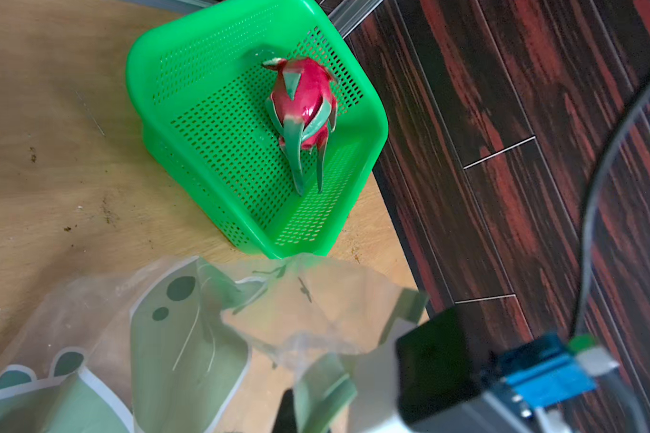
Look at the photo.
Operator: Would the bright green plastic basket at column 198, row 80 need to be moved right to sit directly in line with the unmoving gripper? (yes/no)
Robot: yes
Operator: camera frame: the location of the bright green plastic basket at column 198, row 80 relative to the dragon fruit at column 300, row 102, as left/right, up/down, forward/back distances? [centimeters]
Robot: left: 12.8 centimetres, up: 2.0 centimetres and back: 1.8 centimetres
